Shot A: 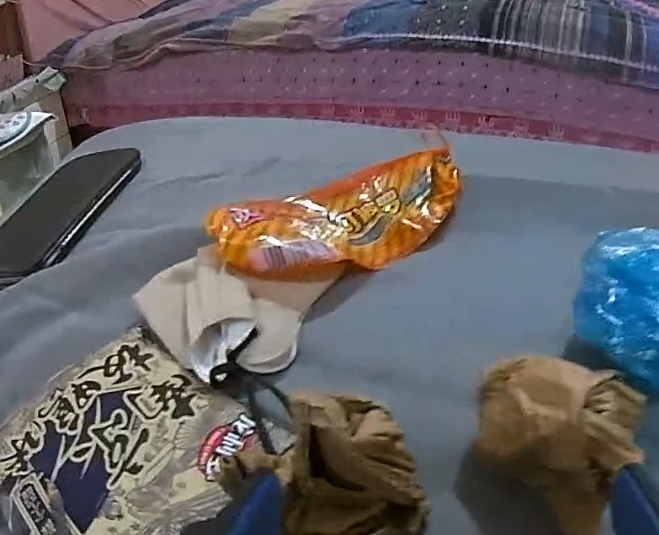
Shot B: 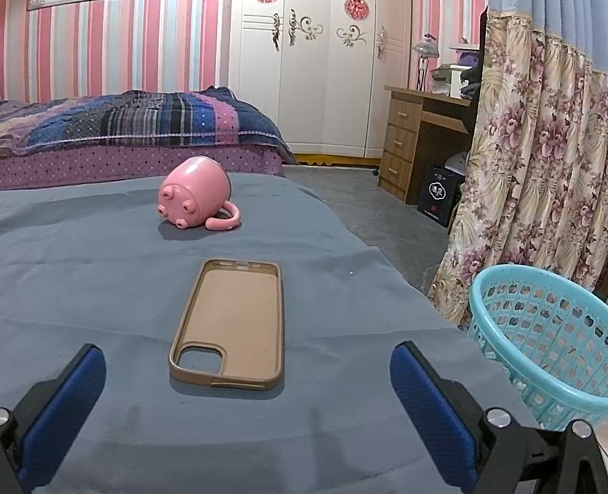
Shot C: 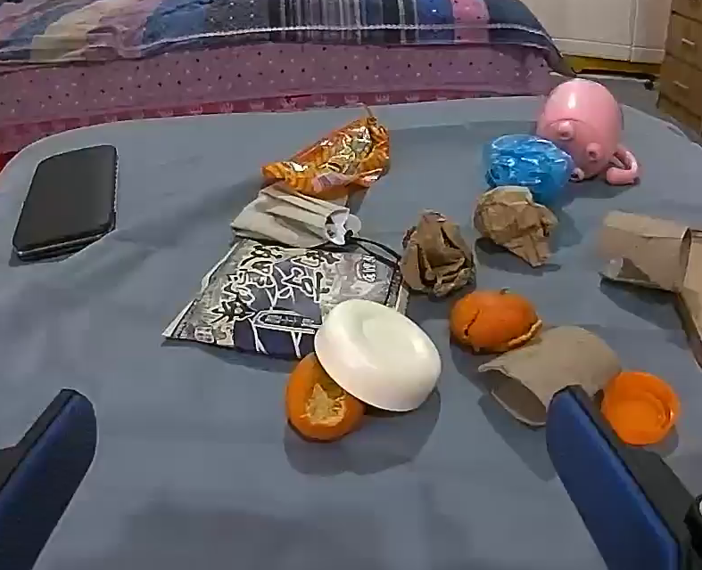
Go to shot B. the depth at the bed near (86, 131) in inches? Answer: The bed near (86, 131) sits about 41.6 inches away.
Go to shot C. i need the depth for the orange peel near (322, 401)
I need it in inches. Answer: It's about 9.2 inches away.
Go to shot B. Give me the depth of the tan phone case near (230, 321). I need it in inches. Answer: Maybe 10.2 inches.
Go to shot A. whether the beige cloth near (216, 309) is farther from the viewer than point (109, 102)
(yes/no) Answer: no
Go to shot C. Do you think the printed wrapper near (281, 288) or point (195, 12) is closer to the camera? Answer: Pretty sure it's the printed wrapper near (281, 288).
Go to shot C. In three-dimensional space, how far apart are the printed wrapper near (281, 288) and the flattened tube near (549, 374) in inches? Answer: Approximately 6.0 inches.
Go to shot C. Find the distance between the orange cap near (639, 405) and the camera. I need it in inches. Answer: Close to 9.6 inches.
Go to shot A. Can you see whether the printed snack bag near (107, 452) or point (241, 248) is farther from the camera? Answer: Point (241, 248), I'd say.
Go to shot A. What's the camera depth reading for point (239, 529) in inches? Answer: Looks like 3.3 inches.
